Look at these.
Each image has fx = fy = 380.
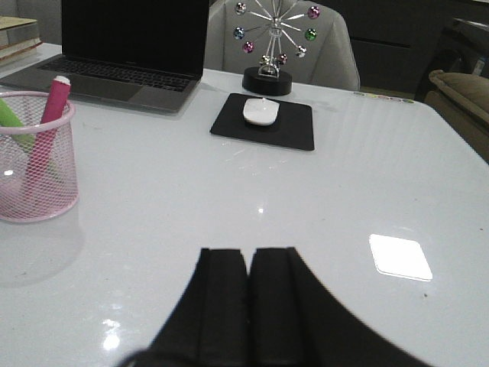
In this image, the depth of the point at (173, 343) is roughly 7.6 cm.
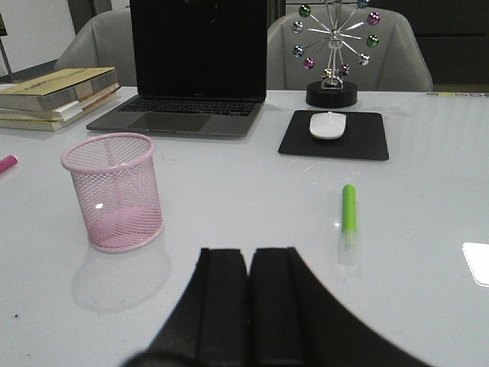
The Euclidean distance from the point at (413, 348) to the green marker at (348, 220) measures 14.4 cm.
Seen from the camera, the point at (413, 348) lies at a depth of 28.0 cm.
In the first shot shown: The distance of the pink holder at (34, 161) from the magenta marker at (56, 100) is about 6.2 cm.
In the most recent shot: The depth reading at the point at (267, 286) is 9.6 cm.
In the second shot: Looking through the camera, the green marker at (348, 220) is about 39.9 cm away.
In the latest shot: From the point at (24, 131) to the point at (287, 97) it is 53.5 cm.
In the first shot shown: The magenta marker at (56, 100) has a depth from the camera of 35.1 cm.
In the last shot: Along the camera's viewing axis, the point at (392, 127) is 65.6 cm out.
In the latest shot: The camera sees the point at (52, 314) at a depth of 32.4 cm.
